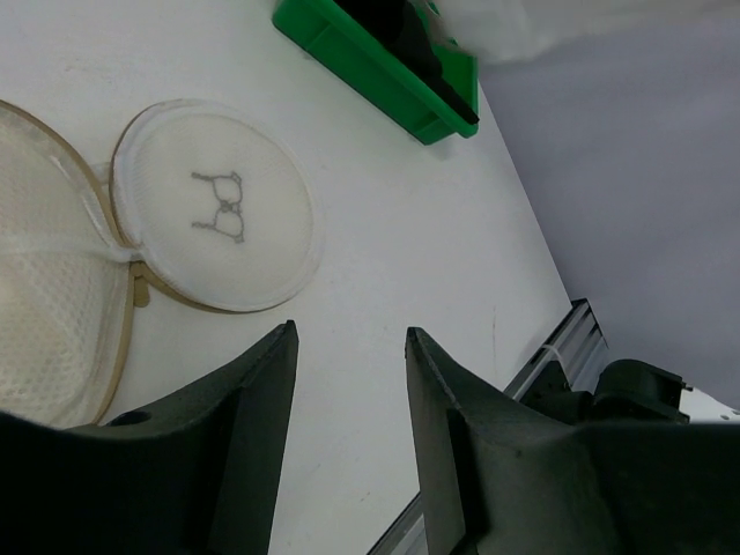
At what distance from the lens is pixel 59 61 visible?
276 mm

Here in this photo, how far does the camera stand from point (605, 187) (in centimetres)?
66.7

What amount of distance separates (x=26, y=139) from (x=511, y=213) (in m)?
0.561

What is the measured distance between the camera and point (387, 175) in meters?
0.472

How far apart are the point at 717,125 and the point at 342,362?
0.565 meters

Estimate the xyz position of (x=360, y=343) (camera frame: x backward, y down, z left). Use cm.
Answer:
(-38.5, 5.4, 0.7)

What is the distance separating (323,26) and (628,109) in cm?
45.4

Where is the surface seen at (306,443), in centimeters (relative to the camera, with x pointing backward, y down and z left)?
(-32.7, 11.8, 4.4)

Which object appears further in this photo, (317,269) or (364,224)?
(364,224)

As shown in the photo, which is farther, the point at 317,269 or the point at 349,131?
the point at 349,131

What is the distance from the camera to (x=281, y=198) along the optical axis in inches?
14.43

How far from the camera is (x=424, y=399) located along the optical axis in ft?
0.342

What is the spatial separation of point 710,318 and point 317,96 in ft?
2.037

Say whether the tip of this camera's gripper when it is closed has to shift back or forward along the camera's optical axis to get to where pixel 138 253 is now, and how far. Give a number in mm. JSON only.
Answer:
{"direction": "forward", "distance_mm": 120}

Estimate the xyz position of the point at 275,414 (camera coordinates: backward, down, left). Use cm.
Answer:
(-11.9, 3.5, 2.4)

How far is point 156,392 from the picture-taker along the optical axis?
0.874 ft

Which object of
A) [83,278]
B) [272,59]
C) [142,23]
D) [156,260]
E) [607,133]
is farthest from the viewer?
[607,133]

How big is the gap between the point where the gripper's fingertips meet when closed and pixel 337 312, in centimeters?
22.9

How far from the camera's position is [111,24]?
0.305 m

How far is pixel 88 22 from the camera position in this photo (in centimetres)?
29.4

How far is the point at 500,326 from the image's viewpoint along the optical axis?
21.55 inches

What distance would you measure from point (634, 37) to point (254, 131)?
1.745 feet

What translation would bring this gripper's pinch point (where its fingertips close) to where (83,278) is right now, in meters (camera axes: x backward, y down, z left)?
(-0.078, -0.019, 0.138)

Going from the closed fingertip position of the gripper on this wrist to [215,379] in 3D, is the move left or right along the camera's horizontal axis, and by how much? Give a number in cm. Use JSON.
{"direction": "left", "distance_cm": 2.7}

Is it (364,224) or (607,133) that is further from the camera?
(607,133)

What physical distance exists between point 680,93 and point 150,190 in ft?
2.097

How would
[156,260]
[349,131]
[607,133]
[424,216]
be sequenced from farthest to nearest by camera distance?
[607,133] > [424,216] > [349,131] > [156,260]
